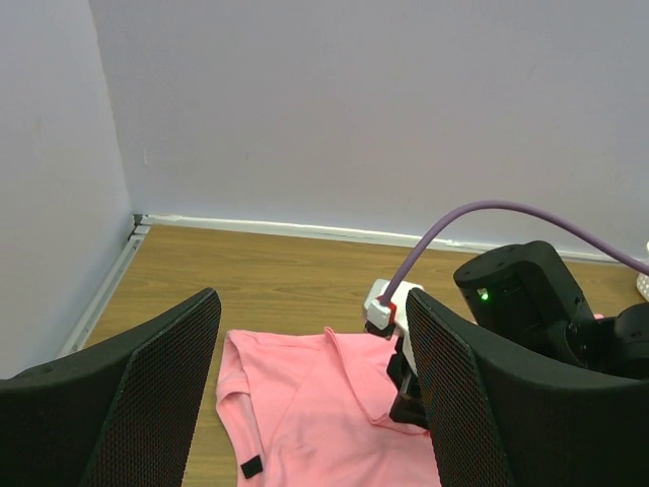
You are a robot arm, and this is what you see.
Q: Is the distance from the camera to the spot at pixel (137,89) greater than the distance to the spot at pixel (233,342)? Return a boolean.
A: true
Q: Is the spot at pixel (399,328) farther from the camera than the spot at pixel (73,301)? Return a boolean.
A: false
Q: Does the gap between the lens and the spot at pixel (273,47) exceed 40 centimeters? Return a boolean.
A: true
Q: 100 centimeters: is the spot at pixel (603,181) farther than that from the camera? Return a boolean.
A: false
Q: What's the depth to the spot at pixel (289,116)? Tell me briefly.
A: Approximately 64.8 centimeters.
